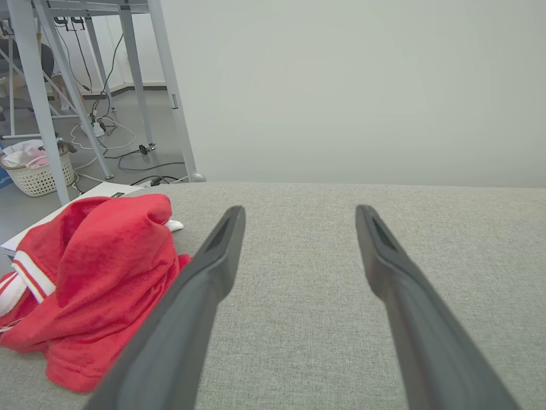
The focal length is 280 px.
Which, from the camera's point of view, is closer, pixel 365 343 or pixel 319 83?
pixel 365 343

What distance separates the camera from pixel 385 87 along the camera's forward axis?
569mm

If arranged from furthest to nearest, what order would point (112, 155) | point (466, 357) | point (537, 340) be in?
point (112, 155) → point (537, 340) → point (466, 357)

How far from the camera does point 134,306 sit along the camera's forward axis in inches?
9.53

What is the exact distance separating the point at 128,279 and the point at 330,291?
0.184m

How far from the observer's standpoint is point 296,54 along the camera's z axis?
22.34 inches

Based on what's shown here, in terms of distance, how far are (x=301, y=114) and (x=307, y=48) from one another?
13.8 cm

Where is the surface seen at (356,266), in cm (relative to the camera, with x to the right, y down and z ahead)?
(9.2, 6.7, 30.0)

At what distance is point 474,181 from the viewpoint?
644 millimetres

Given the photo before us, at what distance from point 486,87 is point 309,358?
0.626 m

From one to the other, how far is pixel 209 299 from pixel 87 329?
0.215 metres

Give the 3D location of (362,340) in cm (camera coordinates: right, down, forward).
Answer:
(7.7, 11.6, 23.6)

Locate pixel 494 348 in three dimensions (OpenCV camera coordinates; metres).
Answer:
(0.184, 0.120, 0.217)

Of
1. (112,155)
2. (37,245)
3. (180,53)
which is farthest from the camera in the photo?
(112,155)

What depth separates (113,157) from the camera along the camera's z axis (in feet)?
5.117

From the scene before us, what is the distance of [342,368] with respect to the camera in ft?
0.720

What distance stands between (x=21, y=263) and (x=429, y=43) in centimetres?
70.4

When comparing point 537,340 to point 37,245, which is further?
point 37,245

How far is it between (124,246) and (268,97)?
1.656 ft

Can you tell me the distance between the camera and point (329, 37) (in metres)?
0.537

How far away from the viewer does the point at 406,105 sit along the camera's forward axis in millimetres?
581

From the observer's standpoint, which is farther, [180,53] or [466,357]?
[180,53]

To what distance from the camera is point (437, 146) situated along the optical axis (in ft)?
2.025
